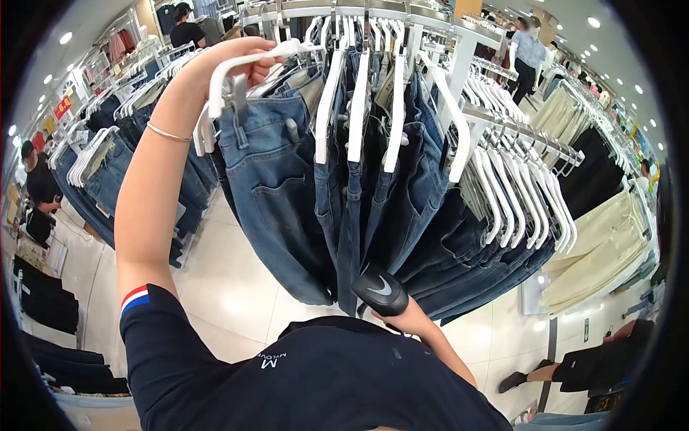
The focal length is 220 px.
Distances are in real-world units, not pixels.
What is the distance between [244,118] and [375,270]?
0.319 metres

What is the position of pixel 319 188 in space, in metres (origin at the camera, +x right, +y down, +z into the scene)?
(-0.024, -0.035, 0.294)

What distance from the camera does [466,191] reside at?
43.3cm

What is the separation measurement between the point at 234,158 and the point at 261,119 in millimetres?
58

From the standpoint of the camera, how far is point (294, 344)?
0.267 metres

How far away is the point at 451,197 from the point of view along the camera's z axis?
0.528 metres

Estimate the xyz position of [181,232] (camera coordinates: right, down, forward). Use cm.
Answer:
(-109.0, 12.8, 125.5)

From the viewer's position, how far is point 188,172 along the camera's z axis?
120.1cm

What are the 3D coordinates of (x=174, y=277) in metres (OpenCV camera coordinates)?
(-1.247, 0.488, 1.296)

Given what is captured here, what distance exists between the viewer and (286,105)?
27.6 centimetres

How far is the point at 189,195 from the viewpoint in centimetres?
124.5

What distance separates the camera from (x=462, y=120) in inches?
8.06

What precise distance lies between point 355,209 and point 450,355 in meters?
0.333

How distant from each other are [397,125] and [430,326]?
1.115ft

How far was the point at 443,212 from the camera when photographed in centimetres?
54.3

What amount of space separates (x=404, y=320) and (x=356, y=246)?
6.44 inches

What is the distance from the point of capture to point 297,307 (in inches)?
50.17
